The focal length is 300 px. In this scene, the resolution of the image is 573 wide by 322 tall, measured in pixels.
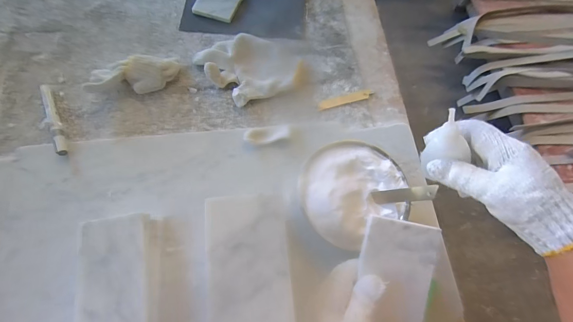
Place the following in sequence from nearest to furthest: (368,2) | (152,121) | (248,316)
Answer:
(248,316)
(152,121)
(368,2)

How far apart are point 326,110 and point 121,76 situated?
0.34 metres

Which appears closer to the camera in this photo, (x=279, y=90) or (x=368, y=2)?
(x=279, y=90)

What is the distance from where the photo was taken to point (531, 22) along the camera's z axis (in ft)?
4.85

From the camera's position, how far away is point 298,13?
0.57m

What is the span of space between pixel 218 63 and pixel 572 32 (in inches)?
74.49

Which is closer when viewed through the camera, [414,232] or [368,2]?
[414,232]

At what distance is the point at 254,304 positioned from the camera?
0.836 feet

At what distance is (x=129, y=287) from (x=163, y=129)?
0.774 feet

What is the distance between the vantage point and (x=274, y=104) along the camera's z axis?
496mm

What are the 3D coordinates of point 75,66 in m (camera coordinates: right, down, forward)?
(-0.365, -0.164, 0.516)

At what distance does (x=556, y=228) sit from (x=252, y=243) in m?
0.26

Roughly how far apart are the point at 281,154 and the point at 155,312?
259 millimetres

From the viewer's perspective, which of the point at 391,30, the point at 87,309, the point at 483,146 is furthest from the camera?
the point at 391,30

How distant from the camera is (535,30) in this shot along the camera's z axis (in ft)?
4.88

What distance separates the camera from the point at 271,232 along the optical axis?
0.923 ft

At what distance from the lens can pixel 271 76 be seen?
504 mm

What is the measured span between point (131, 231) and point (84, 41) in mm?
383

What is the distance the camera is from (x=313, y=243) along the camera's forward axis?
40.4 cm

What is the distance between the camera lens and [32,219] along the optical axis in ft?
1.33

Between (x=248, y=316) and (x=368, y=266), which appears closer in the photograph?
(x=248, y=316)

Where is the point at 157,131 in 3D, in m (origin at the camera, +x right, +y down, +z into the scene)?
(-0.204, -0.046, 0.471)

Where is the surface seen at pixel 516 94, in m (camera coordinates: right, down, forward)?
(1.029, -0.298, 1.333)
